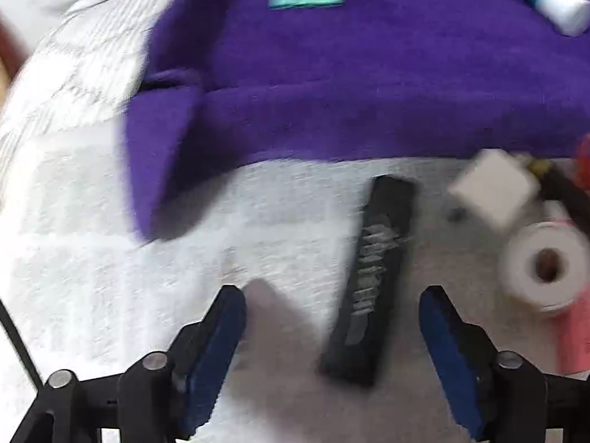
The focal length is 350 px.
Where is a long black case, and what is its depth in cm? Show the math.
Pixel: (371, 283)
Edge pixels: (346, 273), (399, 287)
Size in the image = √((399 − 346)² + (287 − 273)²) = 55 px
Physical size ≈ 1.9 cm
Depth = focal length × physical size / size in the image = 350 × 1.9 / 55 = 12.1 cm
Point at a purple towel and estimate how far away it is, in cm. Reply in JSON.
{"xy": [396, 65], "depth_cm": 17.4}
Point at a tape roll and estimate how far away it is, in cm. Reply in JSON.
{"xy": [547, 266], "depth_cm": 10.8}
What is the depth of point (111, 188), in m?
0.145
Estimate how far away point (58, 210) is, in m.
0.138
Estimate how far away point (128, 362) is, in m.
0.109
